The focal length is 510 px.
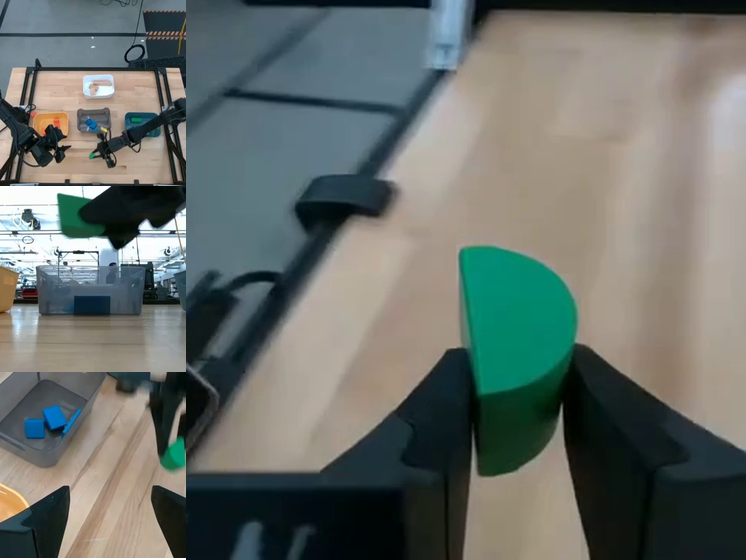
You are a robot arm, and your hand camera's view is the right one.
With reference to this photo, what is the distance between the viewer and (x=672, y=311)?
0.221 meters

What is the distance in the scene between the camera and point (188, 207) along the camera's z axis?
1593mm

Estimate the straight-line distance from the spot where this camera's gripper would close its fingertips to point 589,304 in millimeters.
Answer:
129

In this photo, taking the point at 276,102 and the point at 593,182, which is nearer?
the point at 593,182

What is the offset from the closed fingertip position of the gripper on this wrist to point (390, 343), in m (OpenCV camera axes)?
(-0.043, 0.009, 0.119)

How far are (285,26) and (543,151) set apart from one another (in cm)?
264.7

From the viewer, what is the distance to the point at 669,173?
0.281m

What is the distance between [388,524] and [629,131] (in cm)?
31.4

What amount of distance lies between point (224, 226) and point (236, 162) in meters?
0.335

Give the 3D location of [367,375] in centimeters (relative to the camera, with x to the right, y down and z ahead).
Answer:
(-4.3, 4.2, 21.8)

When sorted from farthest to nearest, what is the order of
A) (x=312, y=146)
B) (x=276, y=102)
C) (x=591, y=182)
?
(x=276, y=102), (x=312, y=146), (x=591, y=182)

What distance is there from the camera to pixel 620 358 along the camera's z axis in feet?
0.687

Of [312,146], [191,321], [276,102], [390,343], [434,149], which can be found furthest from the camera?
[276,102]

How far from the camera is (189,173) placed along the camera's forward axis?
1.715 metres

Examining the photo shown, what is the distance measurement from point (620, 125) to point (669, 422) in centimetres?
28.0

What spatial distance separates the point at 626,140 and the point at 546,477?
0.686 feet

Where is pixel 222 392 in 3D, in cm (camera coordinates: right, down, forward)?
(-10.6, 4.9, 21.6)

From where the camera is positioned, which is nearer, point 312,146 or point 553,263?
point 553,263

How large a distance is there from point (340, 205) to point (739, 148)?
0.751 ft

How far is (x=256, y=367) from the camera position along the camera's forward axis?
0.746 ft

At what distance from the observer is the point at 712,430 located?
0.610ft

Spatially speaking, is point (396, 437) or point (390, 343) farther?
point (390, 343)

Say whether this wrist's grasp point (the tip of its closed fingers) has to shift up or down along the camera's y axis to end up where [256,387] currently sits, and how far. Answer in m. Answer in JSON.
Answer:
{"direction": "down", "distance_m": 0.029}

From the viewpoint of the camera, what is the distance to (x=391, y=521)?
0.116ft

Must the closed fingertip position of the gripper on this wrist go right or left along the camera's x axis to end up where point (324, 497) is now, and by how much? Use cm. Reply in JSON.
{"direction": "left", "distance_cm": 1.8}

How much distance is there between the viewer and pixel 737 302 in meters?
0.220

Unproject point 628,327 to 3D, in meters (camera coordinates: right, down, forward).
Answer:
(0.070, 0.021, 0.219)
